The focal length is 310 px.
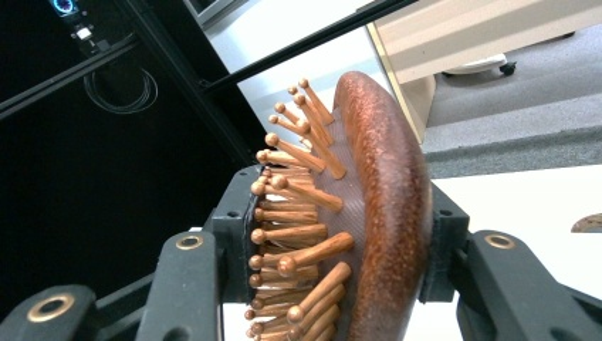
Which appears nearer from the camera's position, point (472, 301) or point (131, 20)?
point (472, 301)

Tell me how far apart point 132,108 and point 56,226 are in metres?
0.525

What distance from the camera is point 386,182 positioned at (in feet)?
0.217

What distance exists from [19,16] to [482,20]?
156.3 cm

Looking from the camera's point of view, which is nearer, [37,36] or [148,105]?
[37,36]

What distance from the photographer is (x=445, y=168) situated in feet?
4.072

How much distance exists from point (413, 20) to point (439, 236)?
124.1 centimetres

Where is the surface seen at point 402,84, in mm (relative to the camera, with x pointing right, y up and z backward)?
(444, 372, -1336)

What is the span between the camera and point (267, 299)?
0.087 metres

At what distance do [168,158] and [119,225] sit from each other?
1.102ft

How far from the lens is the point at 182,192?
4.625 feet

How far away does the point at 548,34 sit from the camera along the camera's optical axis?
0.998m

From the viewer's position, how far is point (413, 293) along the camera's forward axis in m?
0.064

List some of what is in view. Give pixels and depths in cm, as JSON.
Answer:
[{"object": "wooden pins", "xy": [298, 229], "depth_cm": 8.8}]

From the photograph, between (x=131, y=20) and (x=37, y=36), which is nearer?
(x=37, y=36)

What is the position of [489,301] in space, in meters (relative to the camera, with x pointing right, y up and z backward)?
(0.040, -0.028, -0.065)

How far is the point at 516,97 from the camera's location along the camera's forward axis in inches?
52.73

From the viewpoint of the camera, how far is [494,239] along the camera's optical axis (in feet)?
0.253
